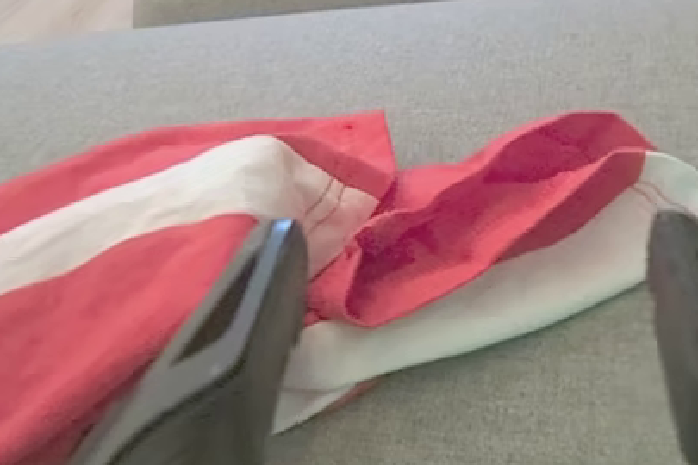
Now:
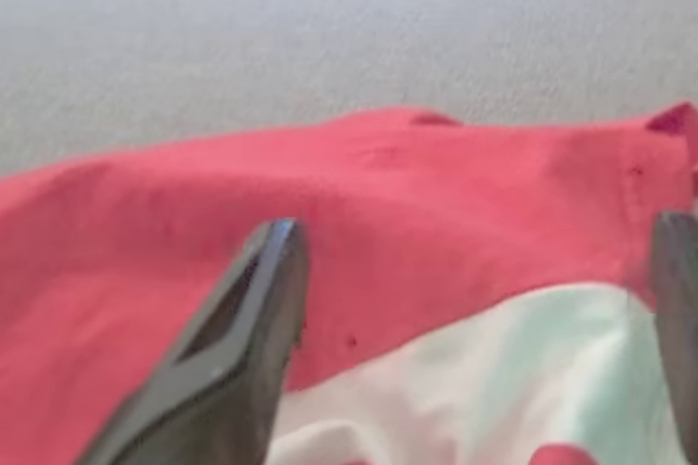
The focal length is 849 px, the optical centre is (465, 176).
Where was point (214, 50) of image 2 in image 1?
[188, 92]
